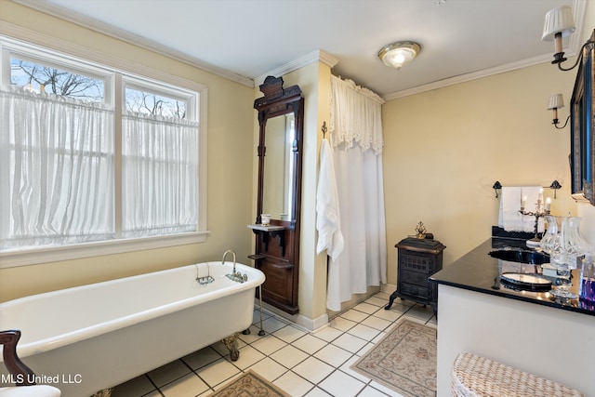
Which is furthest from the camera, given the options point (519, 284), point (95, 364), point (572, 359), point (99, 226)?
point (99, 226)

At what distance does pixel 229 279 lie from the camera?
272 cm

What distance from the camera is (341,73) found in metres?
3.05

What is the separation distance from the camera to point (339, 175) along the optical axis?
302 cm

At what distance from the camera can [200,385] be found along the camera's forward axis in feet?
6.22

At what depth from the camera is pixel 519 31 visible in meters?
2.19

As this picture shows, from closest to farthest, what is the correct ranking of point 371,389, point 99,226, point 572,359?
1. point 572,359
2. point 371,389
3. point 99,226

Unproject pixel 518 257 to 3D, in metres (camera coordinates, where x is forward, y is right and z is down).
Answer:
(2.16, 1.77, 0.47)

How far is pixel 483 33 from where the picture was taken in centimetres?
222

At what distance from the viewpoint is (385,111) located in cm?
369

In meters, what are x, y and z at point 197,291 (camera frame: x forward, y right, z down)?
(2.68, -0.99, 0.92)

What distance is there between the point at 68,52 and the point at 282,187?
2119 millimetres

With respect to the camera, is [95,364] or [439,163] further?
[439,163]

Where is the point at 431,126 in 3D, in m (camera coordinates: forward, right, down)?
(3.29, 1.64, -0.87)

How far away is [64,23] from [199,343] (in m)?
2.67

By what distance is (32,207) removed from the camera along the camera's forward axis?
2.01 m

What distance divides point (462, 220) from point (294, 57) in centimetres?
256

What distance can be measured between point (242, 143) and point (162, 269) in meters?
1.65

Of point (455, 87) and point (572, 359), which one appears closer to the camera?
point (572, 359)

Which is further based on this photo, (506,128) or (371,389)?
(506,128)

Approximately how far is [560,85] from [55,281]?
4.69 metres

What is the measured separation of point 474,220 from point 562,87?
1.45 metres

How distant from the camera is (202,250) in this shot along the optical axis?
9.78ft
